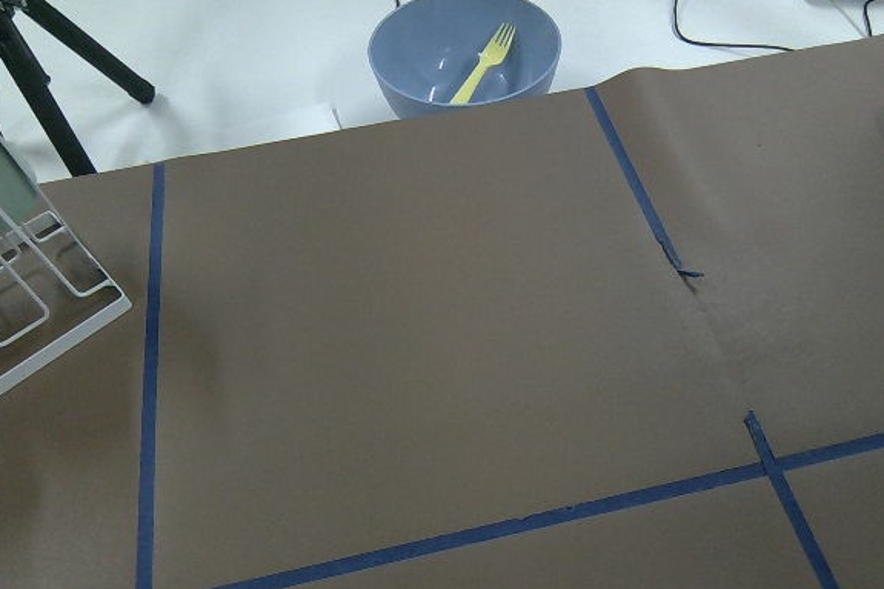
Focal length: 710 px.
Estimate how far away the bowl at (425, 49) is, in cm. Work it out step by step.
Real size ≈ 19.6 cm
Edges: (371, 65), (557, 30)
Apparent size = √((557 − 371)² + (65 − 30)²) = 189 px
Distance = focal length × real size ÷ apparent size = 710 × 19.6 ÷ 189 = 73.6 cm
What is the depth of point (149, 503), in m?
0.466
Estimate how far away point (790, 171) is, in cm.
60.5
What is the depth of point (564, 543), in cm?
44.2
